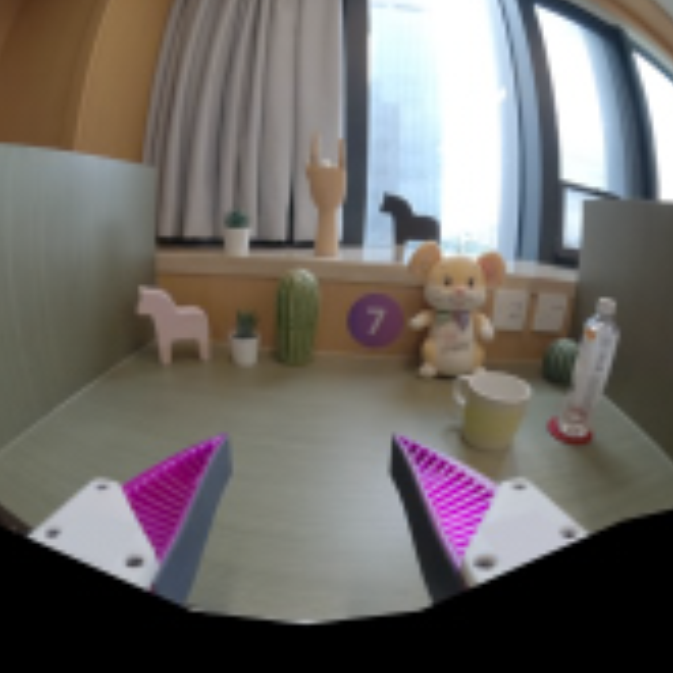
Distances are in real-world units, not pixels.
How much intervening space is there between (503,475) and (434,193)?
1.132m

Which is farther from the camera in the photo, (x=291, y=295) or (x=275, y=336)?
(x=275, y=336)

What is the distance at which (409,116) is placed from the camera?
115.0 centimetres

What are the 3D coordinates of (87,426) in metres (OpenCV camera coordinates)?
(-0.354, 0.141, 0.413)

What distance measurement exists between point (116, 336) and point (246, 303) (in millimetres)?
290

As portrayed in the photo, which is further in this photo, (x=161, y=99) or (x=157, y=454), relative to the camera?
(x=161, y=99)

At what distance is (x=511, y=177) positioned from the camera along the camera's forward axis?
4.032 feet

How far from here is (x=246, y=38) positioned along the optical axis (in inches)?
31.07

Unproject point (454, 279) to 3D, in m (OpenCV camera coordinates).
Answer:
(0.220, -0.101, 0.628)

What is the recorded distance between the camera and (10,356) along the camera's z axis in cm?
32.3

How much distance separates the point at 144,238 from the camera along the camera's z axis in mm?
662

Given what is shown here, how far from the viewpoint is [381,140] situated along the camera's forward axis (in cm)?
118.2

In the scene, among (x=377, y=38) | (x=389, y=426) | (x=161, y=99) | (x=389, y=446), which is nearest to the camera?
(x=389, y=446)

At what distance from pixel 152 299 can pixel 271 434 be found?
34.2 centimetres

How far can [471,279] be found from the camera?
0.628 m

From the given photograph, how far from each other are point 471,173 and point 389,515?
130.0 centimetres

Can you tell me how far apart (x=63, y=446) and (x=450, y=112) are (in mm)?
1534

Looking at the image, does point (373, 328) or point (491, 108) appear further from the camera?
point (491, 108)

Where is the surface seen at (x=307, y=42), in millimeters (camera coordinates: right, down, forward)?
(-68, -907, 828)

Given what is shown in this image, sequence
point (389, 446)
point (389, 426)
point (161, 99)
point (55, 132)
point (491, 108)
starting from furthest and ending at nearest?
point (491, 108) → point (161, 99) → point (55, 132) → point (389, 426) → point (389, 446)

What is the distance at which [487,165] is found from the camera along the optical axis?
1218 millimetres

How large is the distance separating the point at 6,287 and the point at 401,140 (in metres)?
1.302

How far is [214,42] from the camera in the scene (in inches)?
30.38
